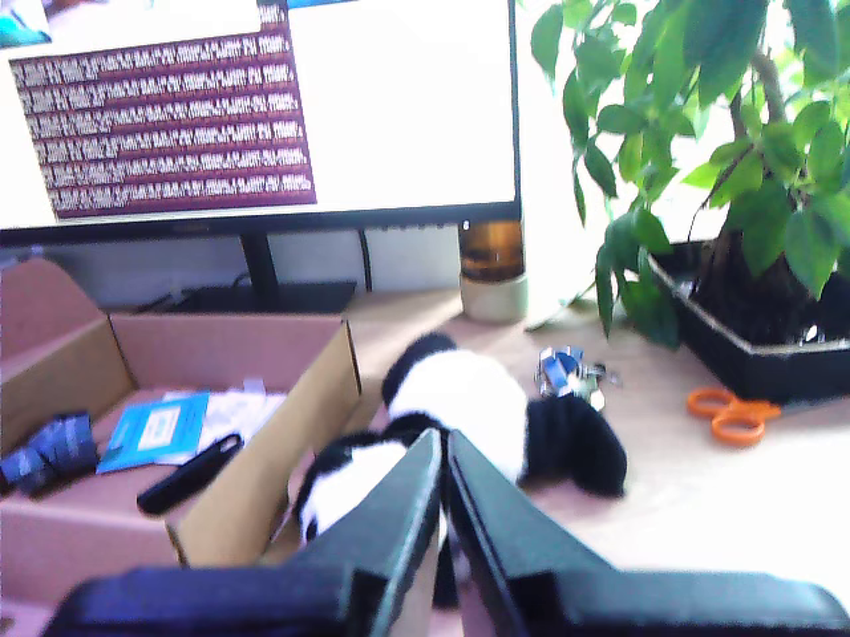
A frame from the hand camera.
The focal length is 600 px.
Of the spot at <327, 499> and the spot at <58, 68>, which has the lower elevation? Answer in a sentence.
The spot at <327, 499> is lower.
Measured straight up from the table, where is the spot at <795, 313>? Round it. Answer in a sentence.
It's 0.03 m up.
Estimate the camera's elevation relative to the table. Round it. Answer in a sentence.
It's 0.24 m up.
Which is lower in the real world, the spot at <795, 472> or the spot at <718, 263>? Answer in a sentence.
The spot at <795, 472> is lower.
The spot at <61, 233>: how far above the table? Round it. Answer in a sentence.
Its height is 0.11 m.
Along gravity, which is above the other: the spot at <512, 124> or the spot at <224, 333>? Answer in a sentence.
The spot at <512, 124> is higher.
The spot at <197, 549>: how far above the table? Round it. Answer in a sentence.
It's 0.04 m up.
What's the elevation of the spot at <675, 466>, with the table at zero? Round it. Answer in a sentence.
It's 0.00 m up.
